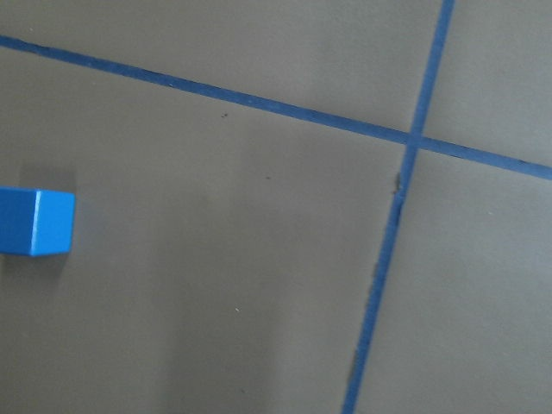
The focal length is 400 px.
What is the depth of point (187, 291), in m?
0.337
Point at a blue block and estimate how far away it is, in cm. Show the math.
Position in the image: (35, 216)
Endpoints: (34, 255), (37, 189)
Apparent span = √((37 - 34)² + (255 - 189)²) = 66 px
True span ≈ 5.0 cm
Distance from the camera = focal length · true span / apparent span = 400 · 5.0 / 66 = 30.3 cm
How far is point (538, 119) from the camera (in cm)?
32.1
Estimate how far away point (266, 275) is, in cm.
33.3
